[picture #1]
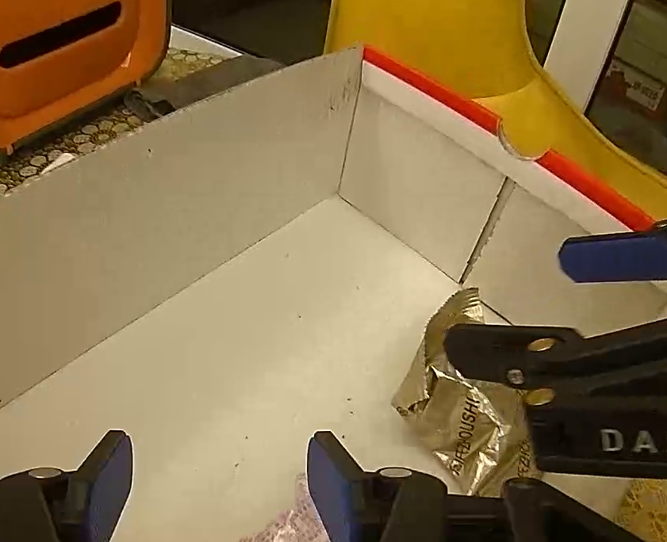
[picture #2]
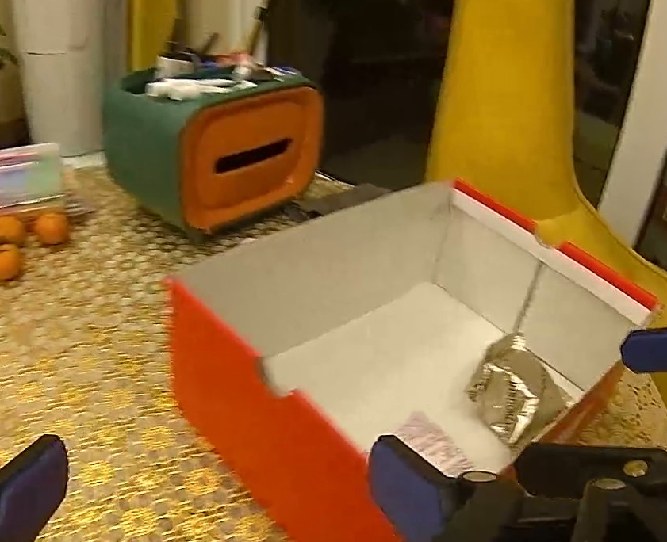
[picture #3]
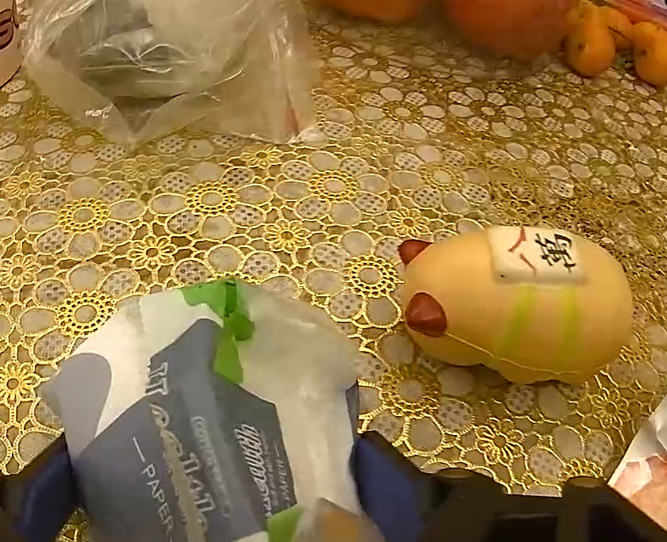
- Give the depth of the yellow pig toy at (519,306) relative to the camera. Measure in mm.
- It's 158 mm away.
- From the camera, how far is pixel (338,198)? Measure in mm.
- Close to 230 mm.
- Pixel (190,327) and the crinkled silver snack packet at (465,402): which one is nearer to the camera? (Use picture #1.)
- The crinkled silver snack packet at (465,402) is nearer.
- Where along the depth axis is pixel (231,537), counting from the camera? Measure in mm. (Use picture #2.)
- That's 313 mm.
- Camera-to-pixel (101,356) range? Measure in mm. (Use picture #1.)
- The camera is 264 mm from pixel (101,356).
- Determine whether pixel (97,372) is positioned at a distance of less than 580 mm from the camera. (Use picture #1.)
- yep
